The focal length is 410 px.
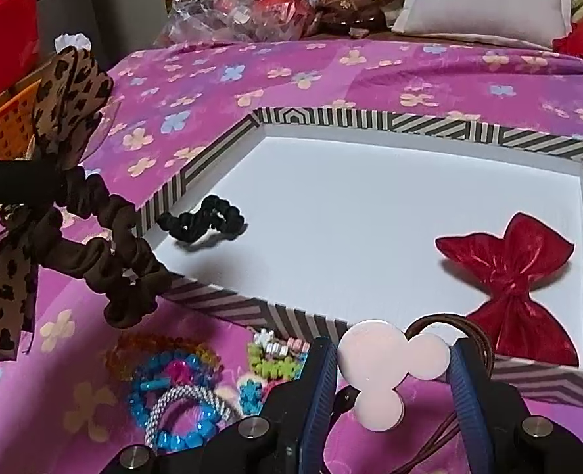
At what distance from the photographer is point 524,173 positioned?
0.300 meters

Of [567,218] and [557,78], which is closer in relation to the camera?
[567,218]

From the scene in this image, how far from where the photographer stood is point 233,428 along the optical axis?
81 millimetres

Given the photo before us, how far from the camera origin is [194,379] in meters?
0.209

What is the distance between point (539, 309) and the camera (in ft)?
0.602

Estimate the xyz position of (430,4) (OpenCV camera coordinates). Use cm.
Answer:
(29.2, -54.7, 79.2)

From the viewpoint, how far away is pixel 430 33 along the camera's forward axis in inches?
31.75

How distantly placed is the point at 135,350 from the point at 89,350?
0.152 ft

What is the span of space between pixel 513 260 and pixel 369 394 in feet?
0.485

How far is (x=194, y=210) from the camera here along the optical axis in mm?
355

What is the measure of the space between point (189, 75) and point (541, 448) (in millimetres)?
798

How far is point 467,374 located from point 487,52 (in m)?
0.589

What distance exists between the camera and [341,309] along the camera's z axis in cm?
23.9

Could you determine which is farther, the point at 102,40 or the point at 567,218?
the point at 102,40

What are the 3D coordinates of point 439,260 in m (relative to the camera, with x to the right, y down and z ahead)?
(0.095, 0.015, 0.250)

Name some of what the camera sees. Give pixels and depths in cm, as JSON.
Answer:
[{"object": "red bow", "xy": [507, 281], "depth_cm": 20.1}, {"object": "pink mouse-shaped charm", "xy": [385, 366], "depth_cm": 11.8}, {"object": "black scrunchie", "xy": [208, 221], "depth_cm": 31.0}]

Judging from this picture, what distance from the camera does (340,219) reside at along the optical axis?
30.3 centimetres

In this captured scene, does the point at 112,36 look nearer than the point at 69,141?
No
